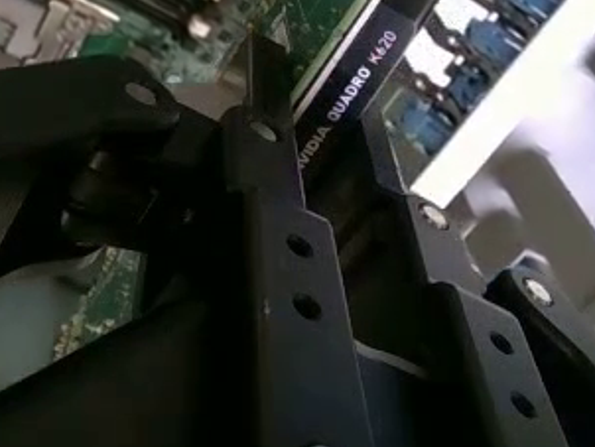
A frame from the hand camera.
Query: How far does the spot at (566,121) lie from the point of view of this shot? Reply in plain English.
Result: The camera sees the spot at (566,121) at a depth of 464 millimetres.
Query: For this image, determine the depth of the spot at (178,44). Reply in plain English.
Result: The distance from the camera to the spot at (178,44) is 385 millimetres.
Query: What's the camera depth reading for the spot at (62,436)? Reply in plain English.
Result: Relative to the camera, the spot at (62,436) sits at a depth of 67 millimetres.
Query: Camera-to-spot at (162,379) range? Reply in plain English.
Result: The spot at (162,379) sits 77 millimetres from the camera.
